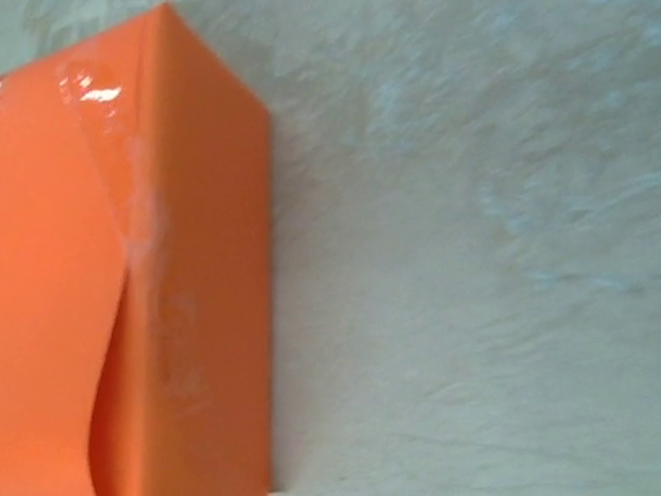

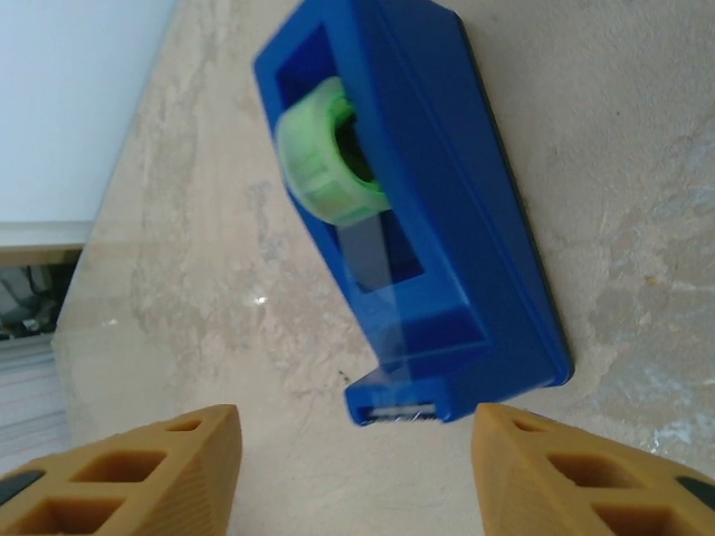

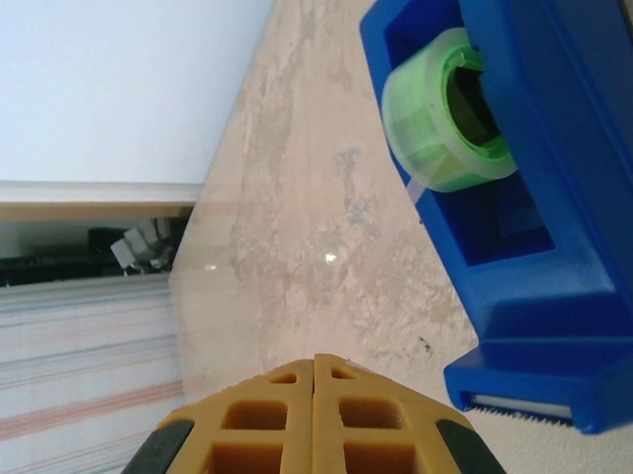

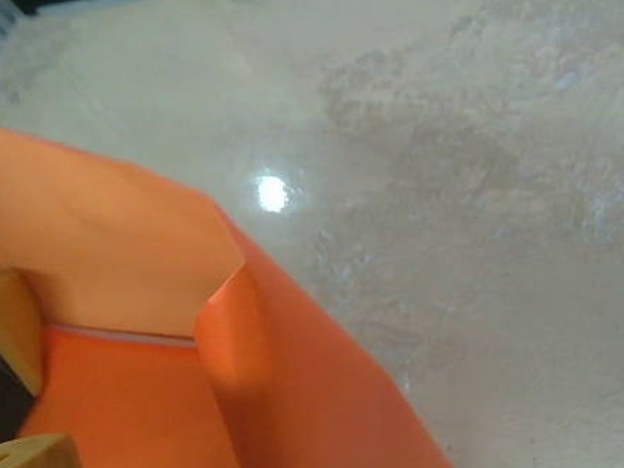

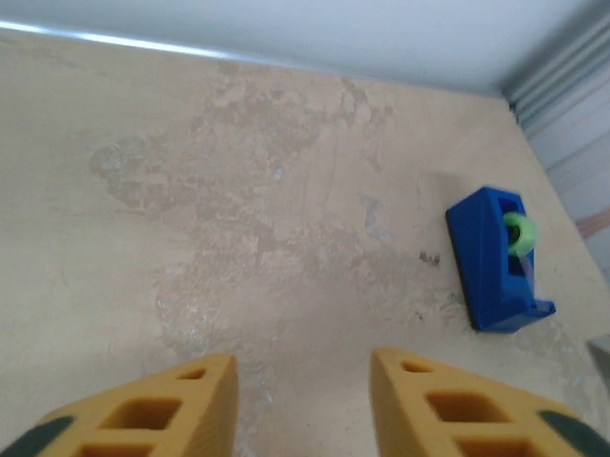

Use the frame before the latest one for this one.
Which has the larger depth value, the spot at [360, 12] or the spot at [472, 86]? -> The spot at [360, 12].
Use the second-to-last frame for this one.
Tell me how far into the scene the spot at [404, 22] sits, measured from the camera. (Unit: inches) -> 17.2in.
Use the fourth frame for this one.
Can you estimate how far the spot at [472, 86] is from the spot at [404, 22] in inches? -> 3.8in.
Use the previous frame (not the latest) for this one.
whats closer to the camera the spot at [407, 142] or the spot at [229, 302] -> The spot at [229, 302].
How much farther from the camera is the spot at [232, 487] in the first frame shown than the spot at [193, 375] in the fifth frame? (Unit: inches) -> 4.3in.
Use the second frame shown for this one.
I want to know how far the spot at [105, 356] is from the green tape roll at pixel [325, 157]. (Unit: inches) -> 22.6in.
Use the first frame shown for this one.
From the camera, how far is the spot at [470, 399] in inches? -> 7.7in.
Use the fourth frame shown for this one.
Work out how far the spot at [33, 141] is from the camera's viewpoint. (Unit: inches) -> 5.4in.
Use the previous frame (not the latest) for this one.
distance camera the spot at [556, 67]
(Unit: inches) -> 13.9in.
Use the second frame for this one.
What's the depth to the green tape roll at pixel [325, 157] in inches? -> 5.1in.
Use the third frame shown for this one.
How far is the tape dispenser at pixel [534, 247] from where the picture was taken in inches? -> 4.4in.
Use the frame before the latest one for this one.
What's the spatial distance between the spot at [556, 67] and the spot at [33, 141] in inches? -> 12.7in.
